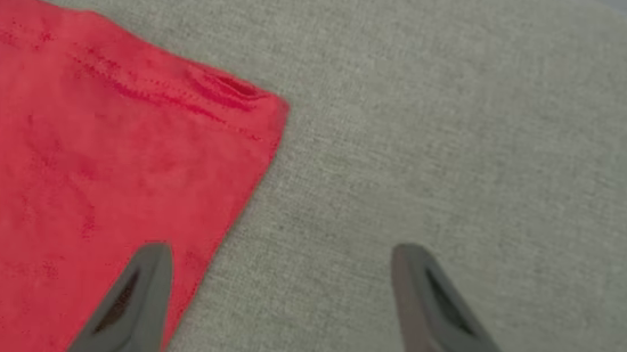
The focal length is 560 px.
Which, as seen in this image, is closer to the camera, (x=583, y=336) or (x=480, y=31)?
(x=583, y=336)

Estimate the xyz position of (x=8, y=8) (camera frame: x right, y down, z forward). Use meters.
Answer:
(-0.112, -0.062, 0.202)

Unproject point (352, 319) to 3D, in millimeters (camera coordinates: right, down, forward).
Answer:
(14, 51, 194)

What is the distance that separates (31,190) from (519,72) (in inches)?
7.49

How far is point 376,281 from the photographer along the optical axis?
198mm

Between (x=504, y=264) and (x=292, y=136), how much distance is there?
92mm

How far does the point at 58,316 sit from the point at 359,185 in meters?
0.12

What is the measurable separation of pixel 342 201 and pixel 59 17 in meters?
0.12

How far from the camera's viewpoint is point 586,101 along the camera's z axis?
232 mm

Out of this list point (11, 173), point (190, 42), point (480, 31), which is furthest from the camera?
point (480, 31)

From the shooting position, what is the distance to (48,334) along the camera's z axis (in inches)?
6.93

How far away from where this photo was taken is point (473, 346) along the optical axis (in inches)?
3.24

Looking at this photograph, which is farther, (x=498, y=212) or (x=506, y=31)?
(x=506, y=31)

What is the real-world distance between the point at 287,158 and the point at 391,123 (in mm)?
42

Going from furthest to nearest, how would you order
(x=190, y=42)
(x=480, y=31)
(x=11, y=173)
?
(x=480, y=31) → (x=190, y=42) → (x=11, y=173)

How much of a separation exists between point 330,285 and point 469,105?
0.09m

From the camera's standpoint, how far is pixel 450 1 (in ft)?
0.77

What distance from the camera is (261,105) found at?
0.674 ft

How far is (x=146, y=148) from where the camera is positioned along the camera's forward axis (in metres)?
0.20

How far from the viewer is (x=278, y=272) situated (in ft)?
0.63

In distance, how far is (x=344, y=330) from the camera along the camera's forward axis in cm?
19.2

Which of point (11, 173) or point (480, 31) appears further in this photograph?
point (480, 31)

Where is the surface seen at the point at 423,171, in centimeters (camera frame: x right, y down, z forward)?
(4.1, -0.2, 21.1)
